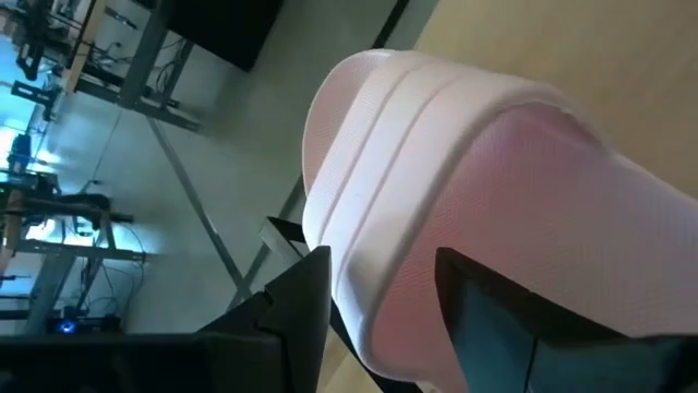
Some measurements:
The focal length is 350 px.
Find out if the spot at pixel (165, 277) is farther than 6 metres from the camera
No.
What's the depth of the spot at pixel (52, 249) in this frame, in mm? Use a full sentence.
The estimated depth of the spot at pixel (52, 249) from the camera is 2662 millimetres.
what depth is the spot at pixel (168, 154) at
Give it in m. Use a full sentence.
The estimated depth of the spot at pixel (168, 154) from the camera is 2.943 metres.
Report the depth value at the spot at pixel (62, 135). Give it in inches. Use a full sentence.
Looking through the camera, the spot at pixel (62, 135) is about 131.8 inches away.
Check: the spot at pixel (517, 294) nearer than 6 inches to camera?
Yes.
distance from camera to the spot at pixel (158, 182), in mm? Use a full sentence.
The spot at pixel (158, 182) appears at a camera distance of 2911 millimetres.
